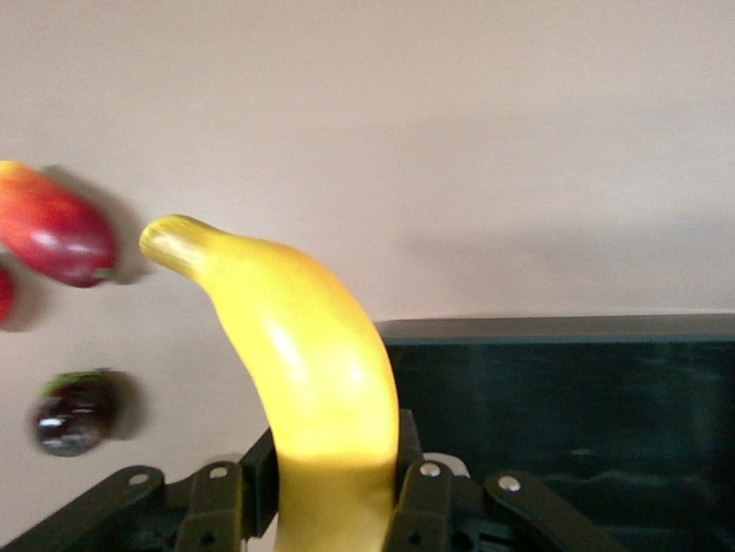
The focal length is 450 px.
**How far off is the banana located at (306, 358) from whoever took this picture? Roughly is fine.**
roughly 12 cm

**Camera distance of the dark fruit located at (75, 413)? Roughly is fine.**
roughly 34 cm

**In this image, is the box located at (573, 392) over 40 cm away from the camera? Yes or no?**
no

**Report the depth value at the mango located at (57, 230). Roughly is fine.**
roughly 32 cm

